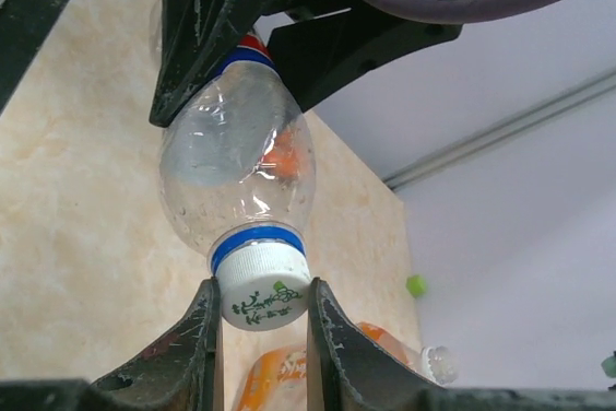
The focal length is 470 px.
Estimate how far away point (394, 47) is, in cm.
20.3
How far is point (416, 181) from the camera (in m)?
0.995
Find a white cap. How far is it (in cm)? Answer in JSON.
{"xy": [262, 272], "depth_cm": 13.4}
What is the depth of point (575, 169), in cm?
77.6
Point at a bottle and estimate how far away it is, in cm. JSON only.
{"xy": [237, 166], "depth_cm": 15.8}
